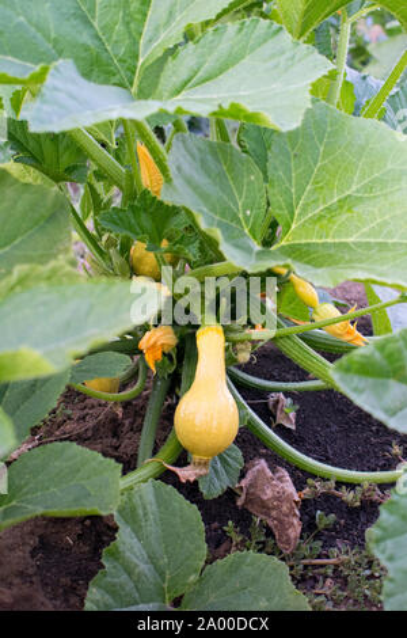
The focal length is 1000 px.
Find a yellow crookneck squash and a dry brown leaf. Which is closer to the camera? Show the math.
Yellow crookneck squash: pixel (208, 402), depth ≈ 113.4 cm
Dry brown leaf: pixel (273, 501), depth ≈ 125.3 cm
Depths: 113.4 < 125.3
Answer: yellow crookneck squash
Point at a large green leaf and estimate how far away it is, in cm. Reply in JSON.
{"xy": [197, 83], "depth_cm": 105.3}
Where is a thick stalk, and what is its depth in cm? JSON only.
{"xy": [274, 384], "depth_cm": 147.1}
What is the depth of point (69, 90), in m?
0.946
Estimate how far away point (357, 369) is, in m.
0.890
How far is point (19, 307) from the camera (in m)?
0.828
